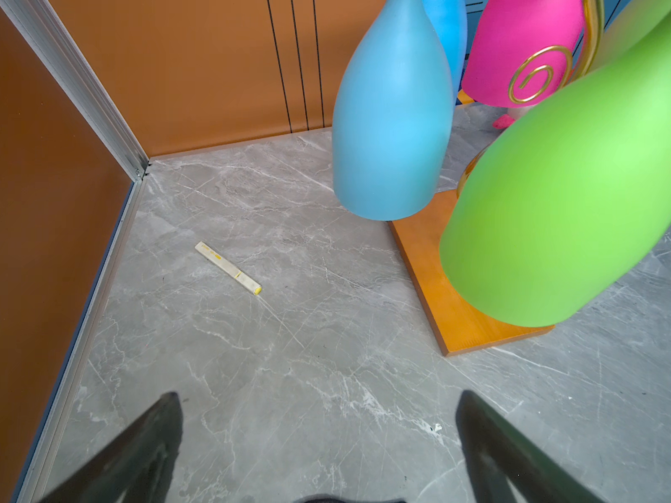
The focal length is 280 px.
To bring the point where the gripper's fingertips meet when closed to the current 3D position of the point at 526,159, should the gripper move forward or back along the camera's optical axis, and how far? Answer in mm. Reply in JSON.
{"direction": "forward", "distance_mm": 22}

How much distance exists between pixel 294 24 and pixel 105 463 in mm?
579

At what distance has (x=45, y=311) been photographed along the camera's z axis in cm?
35.3

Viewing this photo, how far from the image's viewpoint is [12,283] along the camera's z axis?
31.9 cm

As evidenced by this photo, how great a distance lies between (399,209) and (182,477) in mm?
313

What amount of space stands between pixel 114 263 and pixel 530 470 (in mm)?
537

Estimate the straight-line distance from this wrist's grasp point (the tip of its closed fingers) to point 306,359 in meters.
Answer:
0.246

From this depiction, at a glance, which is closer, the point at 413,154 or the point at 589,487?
the point at 413,154

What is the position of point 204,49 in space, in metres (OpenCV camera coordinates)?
(-0.229, -0.329, 0.473)

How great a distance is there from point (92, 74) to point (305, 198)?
1.395 ft

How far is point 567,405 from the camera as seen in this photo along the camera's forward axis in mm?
296

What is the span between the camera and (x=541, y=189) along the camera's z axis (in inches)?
4.45

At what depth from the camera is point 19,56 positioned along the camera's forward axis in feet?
1.210

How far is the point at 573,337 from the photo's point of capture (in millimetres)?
331

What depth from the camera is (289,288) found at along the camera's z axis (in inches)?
15.03

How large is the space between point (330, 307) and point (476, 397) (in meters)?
0.279

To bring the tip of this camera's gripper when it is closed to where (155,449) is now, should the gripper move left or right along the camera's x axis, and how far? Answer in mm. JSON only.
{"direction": "left", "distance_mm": 44}

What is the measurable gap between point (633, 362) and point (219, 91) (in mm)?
699

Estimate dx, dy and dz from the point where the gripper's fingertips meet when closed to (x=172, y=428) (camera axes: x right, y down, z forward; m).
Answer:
(-0.044, 0.002, -0.009)

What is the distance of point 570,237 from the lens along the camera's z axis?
114 millimetres

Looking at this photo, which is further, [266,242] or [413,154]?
[266,242]

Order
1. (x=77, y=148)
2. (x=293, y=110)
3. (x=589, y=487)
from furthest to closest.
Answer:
(x=293, y=110)
(x=77, y=148)
(x=589, y=487)

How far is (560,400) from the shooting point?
29.9cm

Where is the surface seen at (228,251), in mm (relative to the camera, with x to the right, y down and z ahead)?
(-163, 0, 420)

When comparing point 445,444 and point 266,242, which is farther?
point 266,242

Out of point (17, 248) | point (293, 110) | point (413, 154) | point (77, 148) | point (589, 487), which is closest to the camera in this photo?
point (413, 154)

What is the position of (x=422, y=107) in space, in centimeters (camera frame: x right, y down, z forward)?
(4.7, -7.3, 15.5)
